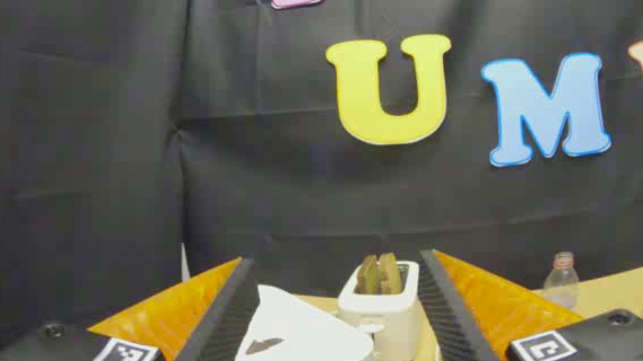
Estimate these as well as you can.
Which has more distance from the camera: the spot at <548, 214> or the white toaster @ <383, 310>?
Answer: It would be the spot at <548, 214>.
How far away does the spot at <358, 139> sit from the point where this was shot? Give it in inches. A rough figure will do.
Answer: It's 37 in away.
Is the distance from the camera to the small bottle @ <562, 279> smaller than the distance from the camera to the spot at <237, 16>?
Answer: Yes
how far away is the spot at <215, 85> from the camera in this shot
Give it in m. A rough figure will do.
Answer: Approximately 1.06 m.
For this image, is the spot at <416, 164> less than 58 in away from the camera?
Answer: Yes
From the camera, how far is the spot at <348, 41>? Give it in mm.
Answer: Depth: 932 mm.
